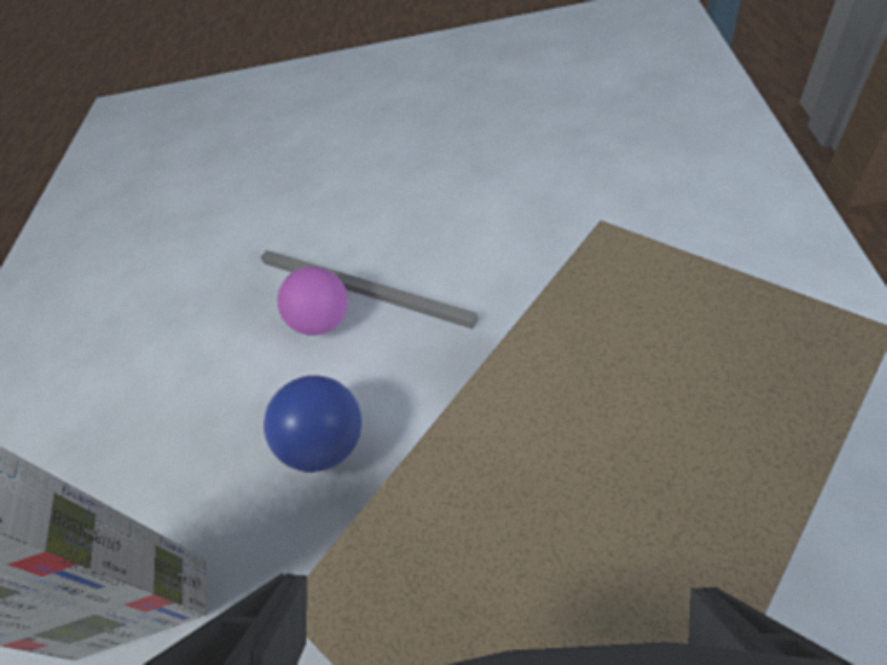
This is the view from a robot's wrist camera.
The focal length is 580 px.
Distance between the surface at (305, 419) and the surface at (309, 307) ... 4.4 inches
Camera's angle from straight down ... 37°
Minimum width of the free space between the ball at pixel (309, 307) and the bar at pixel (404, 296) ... 0.5 inches
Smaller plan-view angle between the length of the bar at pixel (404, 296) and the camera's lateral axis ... 27°
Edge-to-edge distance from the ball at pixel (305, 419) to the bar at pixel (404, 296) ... 3.9 inches
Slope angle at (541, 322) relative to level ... 0°
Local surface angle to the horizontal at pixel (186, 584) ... 90°
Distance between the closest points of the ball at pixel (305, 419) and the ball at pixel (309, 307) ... 2.2 inches
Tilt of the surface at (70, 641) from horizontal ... 90°
